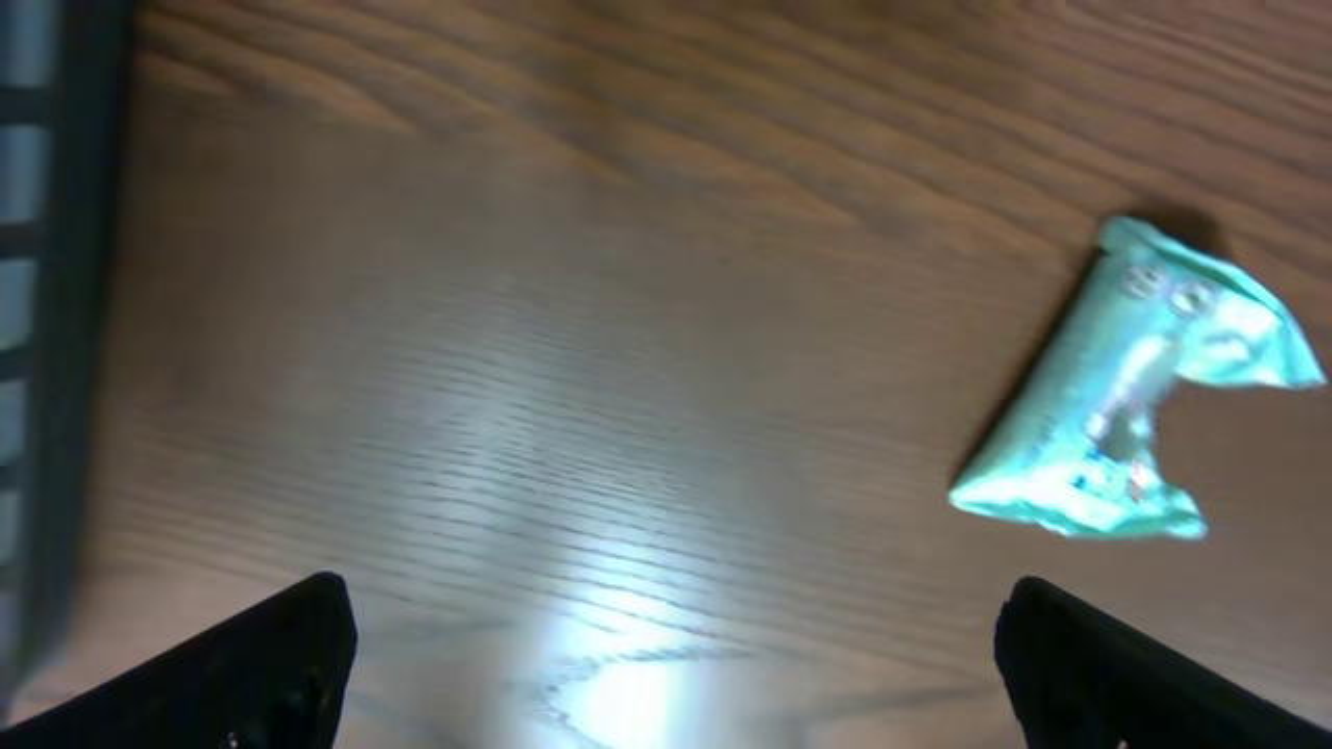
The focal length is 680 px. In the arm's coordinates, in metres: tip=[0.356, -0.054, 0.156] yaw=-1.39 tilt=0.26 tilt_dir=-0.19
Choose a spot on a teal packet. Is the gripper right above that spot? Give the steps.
Teal packet: pixel (1135, 385)
Where the gripper would land: (627, 370)
Offset right in the picture ≈ 0.176 m
Offset up in the picture ≈ 0.001 m
Picture right, in the arm's axes = (cos(yaw), sin(yaw)) = (cos(-1.39), sin(-1.39)) = (0.180, -0.984)
Picture up, in the arm's axes = (-sin(yaw), cos(yaw)) = (0.984, 0.180)
Move = offset right × picture right + offset up × picture up = 0.176 × (0.180, -0.984) + 0.001 × (0.984, 0.180) = (0.033, -0.173) m
New position = tip + move = (0.356, -0.054) + (0.033, -0.173) = (0.389, -0.227) m
Distance to move = √(0.033² + (-0.173)²) = 0.176 m
Lined up (within 0.02 m)? 0.176 ≥ 0.02, so no
